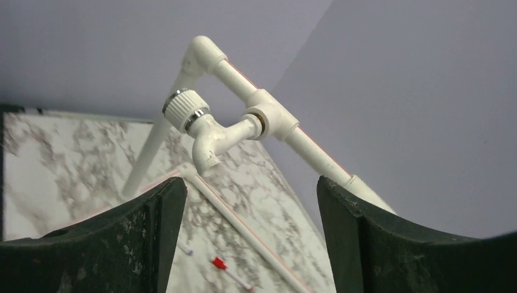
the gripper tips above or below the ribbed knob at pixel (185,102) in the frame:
below
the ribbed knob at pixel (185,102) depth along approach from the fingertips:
103 millimetres
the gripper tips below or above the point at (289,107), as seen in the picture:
below
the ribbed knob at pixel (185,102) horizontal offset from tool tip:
left by 62 millimetres
